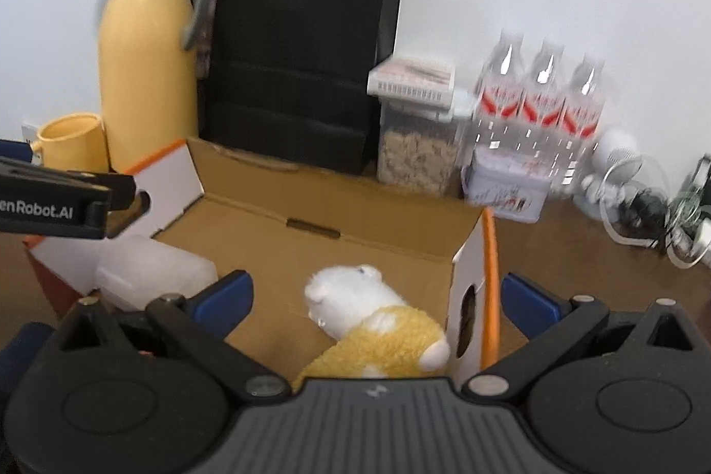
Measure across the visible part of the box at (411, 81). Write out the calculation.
Real size ≈ 9.8 cm
Edges: (369, 74), (453, 88)
Size in pixels = √((453 - 369)² + (88 - 74)²) = 85 px
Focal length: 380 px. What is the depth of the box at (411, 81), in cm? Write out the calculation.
Distance from the camera = focal length × real size / size in pixels = 380 × 9.8 / 85 = 43.8 cm
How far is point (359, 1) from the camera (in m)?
0.422
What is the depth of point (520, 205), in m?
0.467
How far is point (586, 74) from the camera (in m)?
0.475
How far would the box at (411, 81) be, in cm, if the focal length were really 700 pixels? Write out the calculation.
Distance from the camera = focal length × real size / size in pixels = 700 × 9.8 / 85 = 80.7 cm
